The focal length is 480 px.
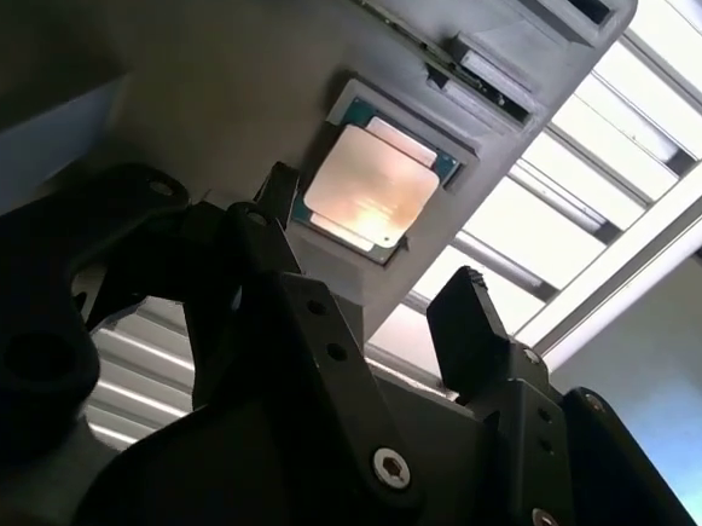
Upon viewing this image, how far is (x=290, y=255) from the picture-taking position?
0.102m

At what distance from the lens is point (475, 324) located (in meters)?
0.133

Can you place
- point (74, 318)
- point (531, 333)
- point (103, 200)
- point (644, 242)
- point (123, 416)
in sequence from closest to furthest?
point (74, 318)
point (103, 200)
point (644, 242)
point (531, 333)
point (123, 416)

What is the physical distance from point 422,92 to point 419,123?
0.042 ft

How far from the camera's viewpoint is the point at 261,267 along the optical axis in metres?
0.094

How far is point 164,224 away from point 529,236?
0.170 metres

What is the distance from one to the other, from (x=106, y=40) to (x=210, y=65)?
3.6 centimetres

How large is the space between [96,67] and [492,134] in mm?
147

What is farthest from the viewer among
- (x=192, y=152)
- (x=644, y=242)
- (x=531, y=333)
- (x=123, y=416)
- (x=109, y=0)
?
(x=123, y=416)

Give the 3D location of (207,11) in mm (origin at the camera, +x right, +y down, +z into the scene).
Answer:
(-49, -86, 161)

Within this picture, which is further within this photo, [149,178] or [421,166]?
[421,166]

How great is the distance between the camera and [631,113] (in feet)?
0.614

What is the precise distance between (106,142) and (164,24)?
52mm

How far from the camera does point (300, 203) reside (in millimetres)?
189

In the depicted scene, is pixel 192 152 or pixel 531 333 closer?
pixel 192 152

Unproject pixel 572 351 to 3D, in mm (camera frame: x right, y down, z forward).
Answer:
(118, 47, 252)

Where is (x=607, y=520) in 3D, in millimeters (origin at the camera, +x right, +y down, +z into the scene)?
(49, 49, 90)

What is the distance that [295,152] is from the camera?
0.188 m

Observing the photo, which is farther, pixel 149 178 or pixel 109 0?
pixel 109 0

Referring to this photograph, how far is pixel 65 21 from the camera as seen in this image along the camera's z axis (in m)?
0.163

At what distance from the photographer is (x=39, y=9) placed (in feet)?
0.528

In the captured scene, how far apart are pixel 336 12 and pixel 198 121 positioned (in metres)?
0.065

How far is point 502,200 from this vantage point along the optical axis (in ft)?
0.681
